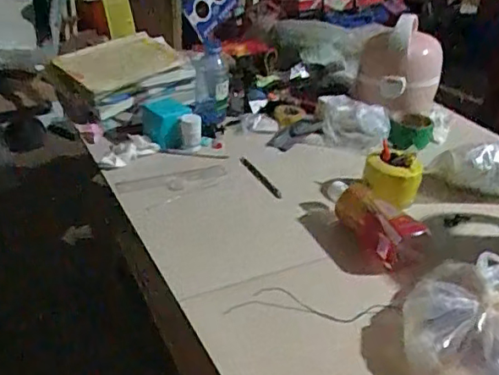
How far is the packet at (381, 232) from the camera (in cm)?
80.4
